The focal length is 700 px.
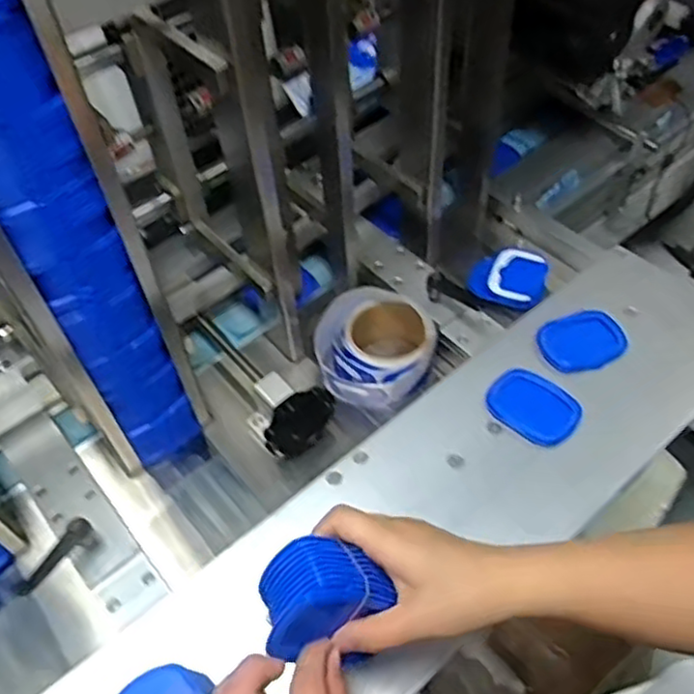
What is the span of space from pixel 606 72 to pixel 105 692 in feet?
2.672

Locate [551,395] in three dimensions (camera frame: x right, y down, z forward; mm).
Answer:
(187, 45, 640)

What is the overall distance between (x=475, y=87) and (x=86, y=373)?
510 millimetres

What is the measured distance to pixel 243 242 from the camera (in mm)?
674

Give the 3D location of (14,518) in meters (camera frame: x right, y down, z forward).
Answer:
(-0.313, 0.161, 0.658)

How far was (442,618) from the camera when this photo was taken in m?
0.410

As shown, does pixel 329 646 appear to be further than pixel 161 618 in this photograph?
No

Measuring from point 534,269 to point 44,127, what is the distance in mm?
539

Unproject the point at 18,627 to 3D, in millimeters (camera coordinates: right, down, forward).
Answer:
(-278, 238, 594)

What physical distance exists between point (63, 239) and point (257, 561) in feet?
0.960

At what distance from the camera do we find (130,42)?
0.563m

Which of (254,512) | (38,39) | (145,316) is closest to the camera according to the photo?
(38,39)

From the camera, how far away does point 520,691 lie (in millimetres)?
1297

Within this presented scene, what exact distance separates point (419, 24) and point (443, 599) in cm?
46.7

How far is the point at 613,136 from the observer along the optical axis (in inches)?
38.23

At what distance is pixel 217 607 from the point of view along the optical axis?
0.551 metres

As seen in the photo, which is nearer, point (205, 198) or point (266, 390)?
point (266, 390)

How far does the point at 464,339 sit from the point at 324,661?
0.383 meters

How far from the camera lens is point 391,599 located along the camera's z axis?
16.67 inches

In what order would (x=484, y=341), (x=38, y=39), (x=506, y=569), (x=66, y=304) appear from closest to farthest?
1. (x=38, y=39)
2. (x=506, y=569)
3. (x=66, y=304)
4. (x=484, y=341)

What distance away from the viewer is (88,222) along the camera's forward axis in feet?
1.568

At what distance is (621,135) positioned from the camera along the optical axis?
931 millimetres

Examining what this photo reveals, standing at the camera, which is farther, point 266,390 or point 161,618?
point 266,390
